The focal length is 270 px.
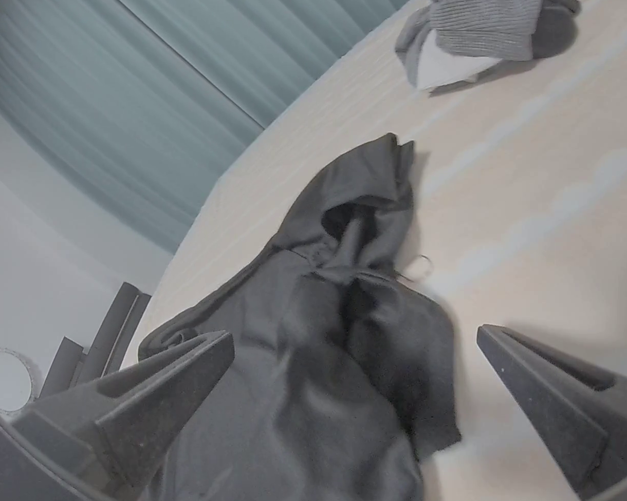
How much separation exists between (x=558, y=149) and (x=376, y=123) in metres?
0.21

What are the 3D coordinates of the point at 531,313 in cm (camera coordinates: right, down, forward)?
(8.8, 3.0, 8.9)

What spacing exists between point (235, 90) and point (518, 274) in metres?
1.60

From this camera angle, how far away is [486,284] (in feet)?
0.36

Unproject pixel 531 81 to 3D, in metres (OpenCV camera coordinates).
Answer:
(0.160, -0.119, 0.129)

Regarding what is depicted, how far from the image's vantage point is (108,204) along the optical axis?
82.11 inches

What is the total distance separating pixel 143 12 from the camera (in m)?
0.97

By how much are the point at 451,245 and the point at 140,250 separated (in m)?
2.72

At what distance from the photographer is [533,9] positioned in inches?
3.84

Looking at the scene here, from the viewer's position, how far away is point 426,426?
0.326 ft

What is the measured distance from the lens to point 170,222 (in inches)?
85.07

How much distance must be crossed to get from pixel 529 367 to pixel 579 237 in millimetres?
68

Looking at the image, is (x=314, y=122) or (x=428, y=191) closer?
(x=428, y=191)

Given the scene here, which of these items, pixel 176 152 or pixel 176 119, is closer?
pixel 176 119

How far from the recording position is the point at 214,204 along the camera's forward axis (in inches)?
37.10

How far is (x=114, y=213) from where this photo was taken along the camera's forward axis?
2.16m

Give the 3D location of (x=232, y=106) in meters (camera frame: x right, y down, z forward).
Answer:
(-0.492, -0.814, 1.378)

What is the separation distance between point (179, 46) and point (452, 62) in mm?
1596

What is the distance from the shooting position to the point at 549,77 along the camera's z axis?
116 mm

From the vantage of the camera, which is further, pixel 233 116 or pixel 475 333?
pixel 233 116

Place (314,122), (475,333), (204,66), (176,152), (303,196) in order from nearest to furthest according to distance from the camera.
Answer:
(475,333)
(303,196)
(314,122)
(204,66)
(176,152)

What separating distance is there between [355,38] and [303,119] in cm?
86.8

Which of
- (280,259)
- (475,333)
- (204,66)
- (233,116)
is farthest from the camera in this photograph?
(233,116)
